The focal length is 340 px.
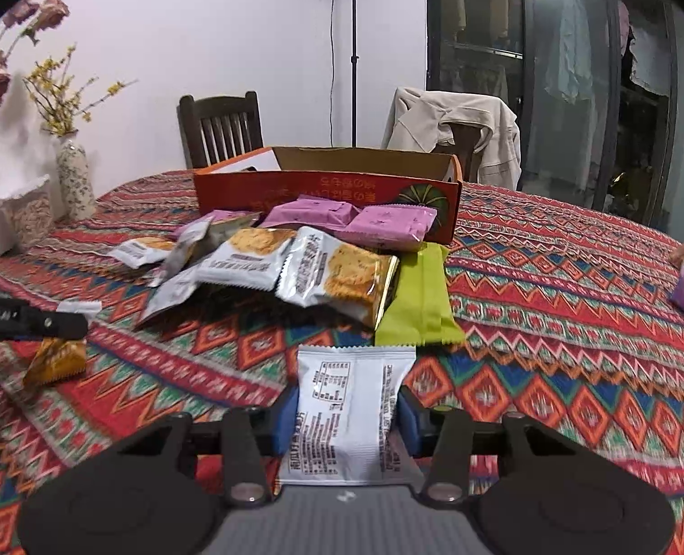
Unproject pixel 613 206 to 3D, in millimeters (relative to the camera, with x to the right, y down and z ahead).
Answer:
(2827, -849, 2629)

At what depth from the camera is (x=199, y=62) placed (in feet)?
2.892

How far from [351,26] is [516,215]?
166.8cm

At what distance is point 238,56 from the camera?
104.1cm

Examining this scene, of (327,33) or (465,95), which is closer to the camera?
(465,95)

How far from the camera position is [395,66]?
1617 mm

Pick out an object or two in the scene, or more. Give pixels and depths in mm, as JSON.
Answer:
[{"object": "white packet", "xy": [347, 413], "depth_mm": 116}, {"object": "orange box", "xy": [329, 191], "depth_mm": 360}]

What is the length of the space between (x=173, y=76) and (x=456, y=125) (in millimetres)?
1007

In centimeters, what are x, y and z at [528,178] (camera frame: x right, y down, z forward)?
(125.5, -70.9, 197.0)

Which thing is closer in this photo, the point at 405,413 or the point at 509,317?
the point at 405,413

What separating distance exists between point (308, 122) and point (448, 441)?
1.739m

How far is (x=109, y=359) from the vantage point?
196 millimetres

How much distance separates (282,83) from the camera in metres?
1.325

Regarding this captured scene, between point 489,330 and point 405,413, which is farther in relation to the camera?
point 489,330

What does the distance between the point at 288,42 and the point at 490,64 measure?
121.9 cm

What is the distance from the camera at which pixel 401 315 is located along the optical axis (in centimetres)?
21.9

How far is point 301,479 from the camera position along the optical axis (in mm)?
103

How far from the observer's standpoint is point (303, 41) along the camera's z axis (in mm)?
1372
